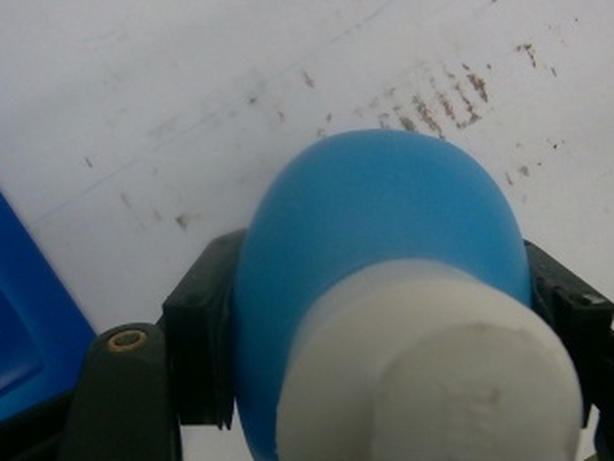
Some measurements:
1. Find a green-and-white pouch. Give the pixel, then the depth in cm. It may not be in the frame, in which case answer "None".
None
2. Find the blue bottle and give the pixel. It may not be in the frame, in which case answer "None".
(380, 210)
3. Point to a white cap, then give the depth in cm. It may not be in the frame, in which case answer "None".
(438, 375), 5.2 cm
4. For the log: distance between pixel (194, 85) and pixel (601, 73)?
22.7 cm
